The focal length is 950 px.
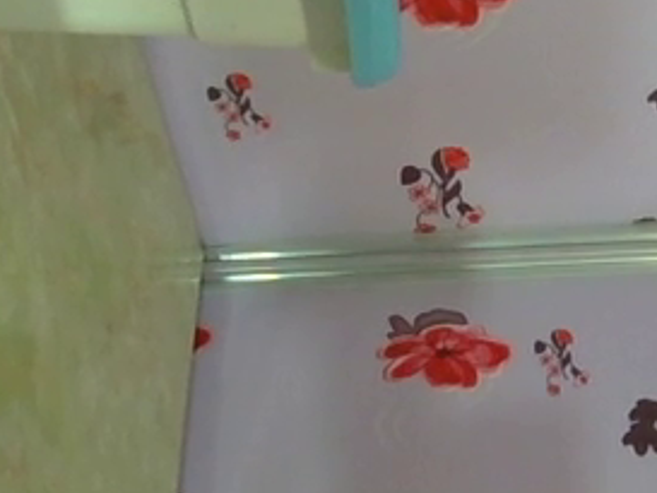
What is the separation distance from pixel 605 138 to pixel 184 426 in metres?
0.44

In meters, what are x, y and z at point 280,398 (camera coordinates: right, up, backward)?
(-0.042, -0.136, -0.838)

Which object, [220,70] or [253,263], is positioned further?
[253,263]

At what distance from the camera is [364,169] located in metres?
0.84

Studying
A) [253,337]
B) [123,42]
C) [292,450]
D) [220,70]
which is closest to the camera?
[123,42]

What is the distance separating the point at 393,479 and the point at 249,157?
0.30m

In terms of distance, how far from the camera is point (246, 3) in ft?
1.21

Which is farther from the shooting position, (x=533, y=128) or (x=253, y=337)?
(x=253, y=337)

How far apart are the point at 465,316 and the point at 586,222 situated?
0.472 ft

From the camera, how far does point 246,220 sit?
0.89 m

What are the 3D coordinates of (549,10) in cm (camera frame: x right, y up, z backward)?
(16.2, 17.0, -70.7)

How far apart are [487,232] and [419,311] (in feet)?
0.32

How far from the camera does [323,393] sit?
0.84 m

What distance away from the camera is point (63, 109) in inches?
21.32

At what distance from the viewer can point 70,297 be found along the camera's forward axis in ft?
1.73

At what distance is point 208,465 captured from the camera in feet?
2.63

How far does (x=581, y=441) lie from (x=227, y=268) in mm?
365

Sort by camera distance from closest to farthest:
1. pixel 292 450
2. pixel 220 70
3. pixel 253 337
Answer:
pixel 220 70 < pixel 292 450 < pixel 253 337

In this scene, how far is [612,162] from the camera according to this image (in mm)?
822

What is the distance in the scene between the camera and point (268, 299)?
905 millimetres

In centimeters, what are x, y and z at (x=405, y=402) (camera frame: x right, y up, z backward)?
(6.8, -13.8, -82.2)

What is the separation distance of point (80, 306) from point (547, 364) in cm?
45.0

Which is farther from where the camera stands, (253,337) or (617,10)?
(253,337)
